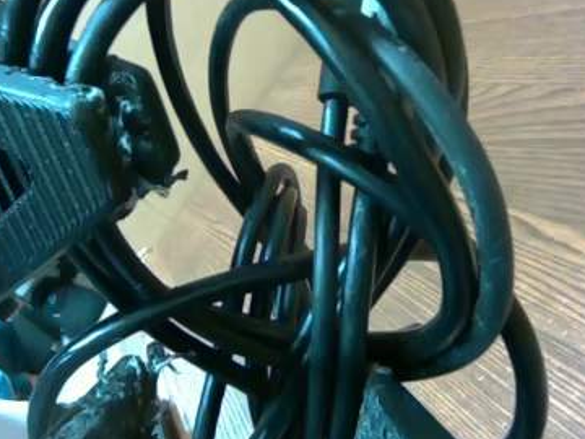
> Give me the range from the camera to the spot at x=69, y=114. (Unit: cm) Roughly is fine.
Approximately 6 centimeters.
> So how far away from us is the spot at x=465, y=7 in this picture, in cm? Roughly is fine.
Roughly 64 centimeters from the viewpoint.
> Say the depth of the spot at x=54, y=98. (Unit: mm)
63 millimeters or so.
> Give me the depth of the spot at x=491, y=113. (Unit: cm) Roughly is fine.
That's 50 centimeters.
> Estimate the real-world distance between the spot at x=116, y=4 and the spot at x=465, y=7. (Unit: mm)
It comes to 664 millimeters.
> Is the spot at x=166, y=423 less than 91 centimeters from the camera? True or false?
True.
